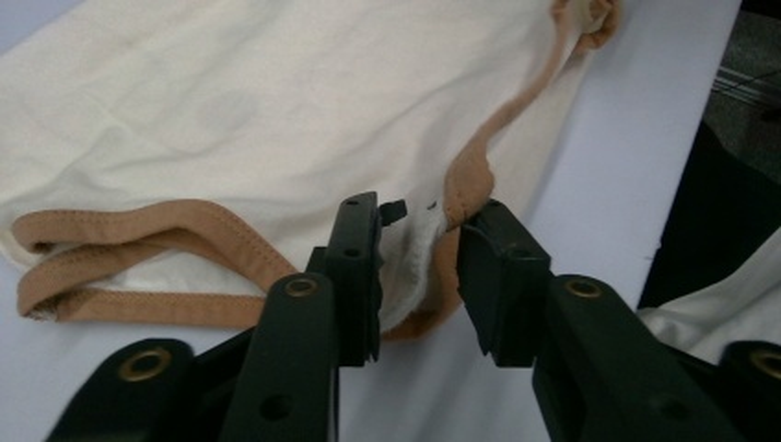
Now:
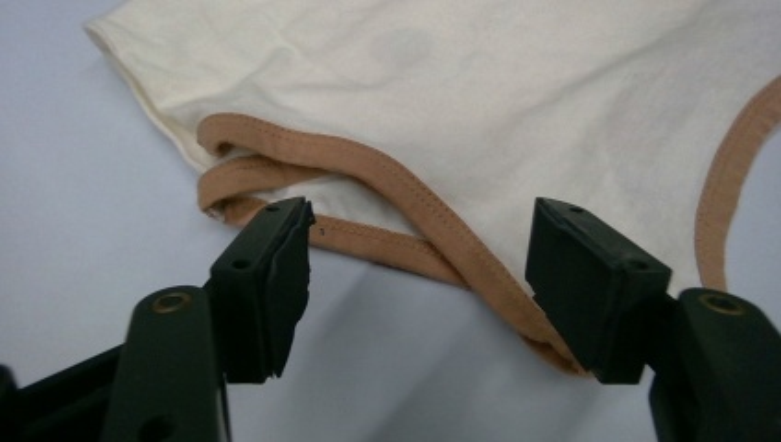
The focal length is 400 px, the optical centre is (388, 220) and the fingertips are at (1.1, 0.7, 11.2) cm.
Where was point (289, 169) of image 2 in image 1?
[124, 252]
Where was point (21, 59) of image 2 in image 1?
out of view
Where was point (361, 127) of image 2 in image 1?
[192, 195]
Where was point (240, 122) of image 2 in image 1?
[55, 218]
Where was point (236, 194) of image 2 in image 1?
[63, 290]
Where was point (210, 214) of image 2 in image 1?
[36, 317]
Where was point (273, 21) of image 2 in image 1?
[101, 101]
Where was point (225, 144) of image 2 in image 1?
[41, 243]
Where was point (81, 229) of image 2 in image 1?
out of view
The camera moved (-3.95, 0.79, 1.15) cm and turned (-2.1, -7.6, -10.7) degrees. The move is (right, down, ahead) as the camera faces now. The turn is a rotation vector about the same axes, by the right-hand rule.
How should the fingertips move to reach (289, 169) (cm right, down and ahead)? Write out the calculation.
Match in image 1: (124, 252)
Lens distortion: small
Corrected for the turn = (124, 252) rotated by (2.1, 7.6, 10.7) degrees = (194, 194)
Disparity in x = 194 - 289 = -95 px
Pixels from centre = 194 - 388 = -194 px
Depth = (focal length × move right - pixels from centre × move ahead) / disparity = (400 × (-3.95) - (-194) × 1.15) / (-95) = (-1580 - (-223.1)) / (-95) = -1356.9 / (-95) = 14.3 cm
Right of the camera = (x - centre x) × depth / focal length = (289 - 388) × 14.3 / 400 = -3.5 cm
Down from the camera = (y - centre y) × depth / focal length = (169 - 220) × 14.3 / 400 = -1.8 cm
Offset = (right, down, depth) - fingertips = (-3.5, -1.8, 14.3) - (1.1, 0.7, 11.2) = (-4.6, -2.5, 3.1) cm
Would closing now pinch that exact spot? no
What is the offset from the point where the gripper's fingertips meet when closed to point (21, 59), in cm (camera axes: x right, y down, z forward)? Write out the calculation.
Match in image 1: out of view, so can't triangulate
Depth ≈ 16.6 cm
Right of the camera ≈ -15.4 cm
Down from the camera ≈ -6.7 cm
Offset = (right, down, depth) - fingertips = (-15.4, -6.7, 16.6) - (1.1, 0.7, 11.2) = (-16.5, -7.4, 5.4) cm
Would closing now pinch that exact spot? no
